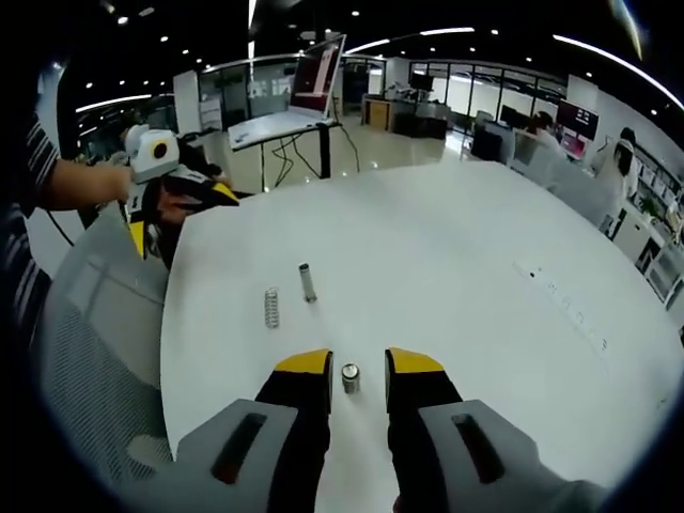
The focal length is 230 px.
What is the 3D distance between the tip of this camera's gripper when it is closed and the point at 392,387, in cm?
5.1

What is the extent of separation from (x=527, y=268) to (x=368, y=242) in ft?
1.010

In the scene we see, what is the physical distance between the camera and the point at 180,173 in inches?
8.56

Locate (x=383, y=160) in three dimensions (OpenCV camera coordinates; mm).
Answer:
(432, -1253, 2919)

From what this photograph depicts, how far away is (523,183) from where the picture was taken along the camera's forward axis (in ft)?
2.268

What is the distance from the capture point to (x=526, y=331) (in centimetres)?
23.2

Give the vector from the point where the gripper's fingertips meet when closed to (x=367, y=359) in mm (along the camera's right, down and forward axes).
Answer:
(13, 55, 100)

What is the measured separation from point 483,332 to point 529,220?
423 mm

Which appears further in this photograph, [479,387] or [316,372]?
[479,387]

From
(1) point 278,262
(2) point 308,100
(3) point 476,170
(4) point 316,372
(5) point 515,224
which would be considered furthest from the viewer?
(3) point 476,170

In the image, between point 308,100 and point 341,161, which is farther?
point 341,161

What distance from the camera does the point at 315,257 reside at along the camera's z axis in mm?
351

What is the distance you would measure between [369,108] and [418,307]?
523.9cm

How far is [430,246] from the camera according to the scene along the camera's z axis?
1.228 ft

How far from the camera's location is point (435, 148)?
12.296ft

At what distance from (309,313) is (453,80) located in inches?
232.67

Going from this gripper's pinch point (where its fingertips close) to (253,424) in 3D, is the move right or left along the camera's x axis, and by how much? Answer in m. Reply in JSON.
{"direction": "left", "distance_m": 0.035}

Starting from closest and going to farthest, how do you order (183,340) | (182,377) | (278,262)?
(182,377) → (183,340) → (278,262)

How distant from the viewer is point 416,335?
0.247 meters

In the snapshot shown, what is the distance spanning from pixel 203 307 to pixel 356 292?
22.3 cm

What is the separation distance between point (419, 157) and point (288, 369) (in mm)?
3584

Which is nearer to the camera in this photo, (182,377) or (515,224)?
(182,377)

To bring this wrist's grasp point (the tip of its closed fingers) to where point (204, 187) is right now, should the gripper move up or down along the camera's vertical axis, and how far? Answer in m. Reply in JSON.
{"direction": "up", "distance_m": 0.144}

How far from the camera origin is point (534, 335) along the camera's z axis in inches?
8.84

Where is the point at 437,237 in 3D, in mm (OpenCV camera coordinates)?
(157, -26, 393)

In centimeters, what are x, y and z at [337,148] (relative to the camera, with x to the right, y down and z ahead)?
(-23.4, -167.4, 337.3)

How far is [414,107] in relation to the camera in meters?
3.980
